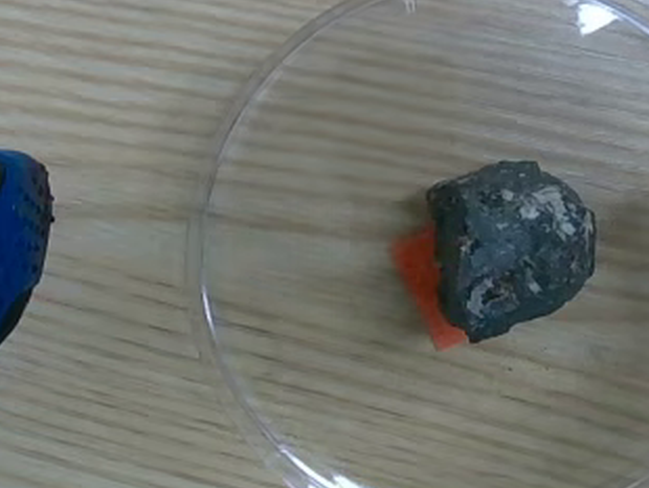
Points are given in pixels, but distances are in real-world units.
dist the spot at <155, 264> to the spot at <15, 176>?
40 mm

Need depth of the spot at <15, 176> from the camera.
104 mm

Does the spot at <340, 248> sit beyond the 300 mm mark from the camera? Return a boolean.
false

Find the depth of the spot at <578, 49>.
133 mm

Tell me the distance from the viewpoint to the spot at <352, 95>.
136 mm

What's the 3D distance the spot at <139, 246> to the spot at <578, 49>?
80 mm

